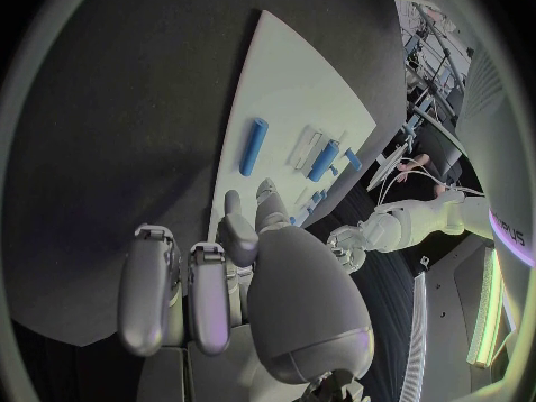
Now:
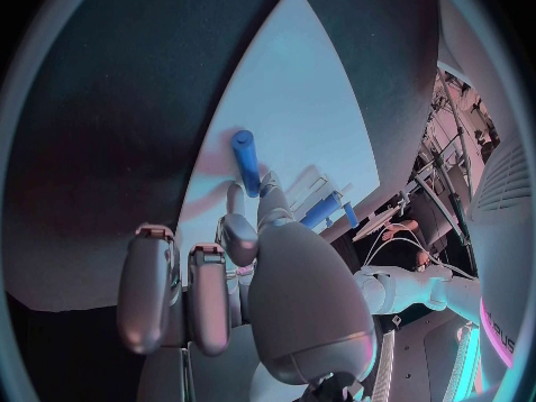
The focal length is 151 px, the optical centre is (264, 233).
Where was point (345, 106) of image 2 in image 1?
[320, 71]
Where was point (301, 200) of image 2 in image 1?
[305, 156]
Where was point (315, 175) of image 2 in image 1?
[311, 132]
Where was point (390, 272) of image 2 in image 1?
[403, 205]
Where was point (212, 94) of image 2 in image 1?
[226, 99]
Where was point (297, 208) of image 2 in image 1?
[303, 164]
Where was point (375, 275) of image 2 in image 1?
[389, 212]
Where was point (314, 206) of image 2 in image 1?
[316, 158]
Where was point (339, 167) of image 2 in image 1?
[331, 120]
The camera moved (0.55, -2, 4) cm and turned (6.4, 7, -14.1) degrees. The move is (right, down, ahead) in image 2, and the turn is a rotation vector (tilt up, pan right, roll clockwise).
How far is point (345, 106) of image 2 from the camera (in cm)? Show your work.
Match in image 1: (320, 71)
Lens distortion: too large to triangulate
Depth ~ 9.9 cm
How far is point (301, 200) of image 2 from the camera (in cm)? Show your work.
Match in image 1: (305, 156)
Lens distortion: too large to triangulate
Depth ~ 17.9 cm
